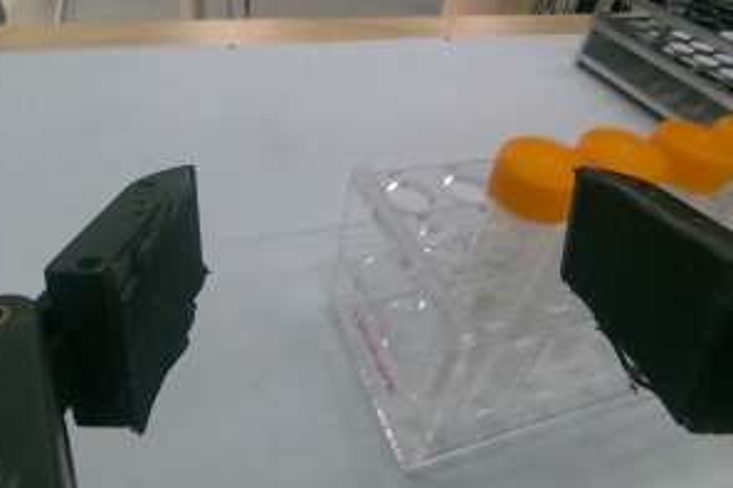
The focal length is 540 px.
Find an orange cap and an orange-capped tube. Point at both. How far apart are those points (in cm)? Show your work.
Orange cap: pixel (534, 173), depth: about 11.8 cm
Orange-capped tube: pixel (613, 149), depth: about 12.9 cm
Difference across the image: about 2.4 cm
Depth difference = 12.9 - 11.8 = 1.1 cm
Distance = sqrt(difference across the image^2 + depth difference^2) = sqrt(2.4^2 + 1.1^2) = 2.6 cm
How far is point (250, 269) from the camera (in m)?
0.246
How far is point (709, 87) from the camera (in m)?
0.370
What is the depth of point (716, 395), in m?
0.068
